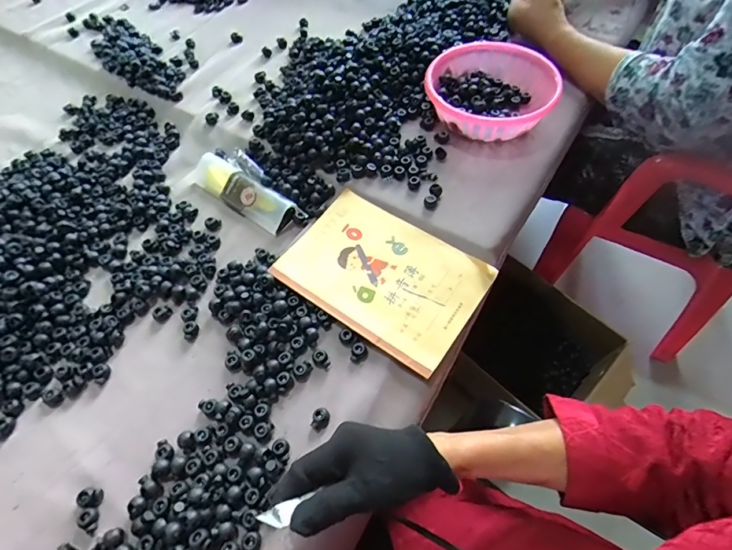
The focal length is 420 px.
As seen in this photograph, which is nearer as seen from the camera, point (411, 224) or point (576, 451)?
point (576, 451)

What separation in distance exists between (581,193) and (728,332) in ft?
2.71

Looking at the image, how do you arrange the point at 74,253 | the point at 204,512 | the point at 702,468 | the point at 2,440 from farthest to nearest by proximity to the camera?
1. the point at 74,253
2. the point at 2,440
3. the point at 204,512
4. the point at 702,468

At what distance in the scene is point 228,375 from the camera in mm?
418

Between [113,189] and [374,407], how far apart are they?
451mm

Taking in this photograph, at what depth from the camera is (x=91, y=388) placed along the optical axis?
417 millimetres

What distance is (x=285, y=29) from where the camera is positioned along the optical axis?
28.61 inches

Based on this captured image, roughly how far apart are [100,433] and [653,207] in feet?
2.62

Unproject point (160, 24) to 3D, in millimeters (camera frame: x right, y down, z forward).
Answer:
(-373, -455, 757)

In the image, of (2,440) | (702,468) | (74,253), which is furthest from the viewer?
(74,253)

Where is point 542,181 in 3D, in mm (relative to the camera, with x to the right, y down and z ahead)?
(232, -123, 548)

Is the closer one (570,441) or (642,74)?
(570,441)

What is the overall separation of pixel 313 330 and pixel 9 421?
0.30 meters

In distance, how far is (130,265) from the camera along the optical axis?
48.9 centimetres

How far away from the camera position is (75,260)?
492 millimetres

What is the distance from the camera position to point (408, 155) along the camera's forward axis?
535mm

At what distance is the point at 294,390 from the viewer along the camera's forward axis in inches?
16.07

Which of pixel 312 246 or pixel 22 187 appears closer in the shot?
pixel 312 246

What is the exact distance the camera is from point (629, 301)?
95.0cm

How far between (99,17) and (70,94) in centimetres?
21.6

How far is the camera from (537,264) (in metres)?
0.85

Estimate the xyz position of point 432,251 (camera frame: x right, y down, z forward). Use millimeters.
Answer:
(75, -27, 474)

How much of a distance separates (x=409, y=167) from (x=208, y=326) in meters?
0.30
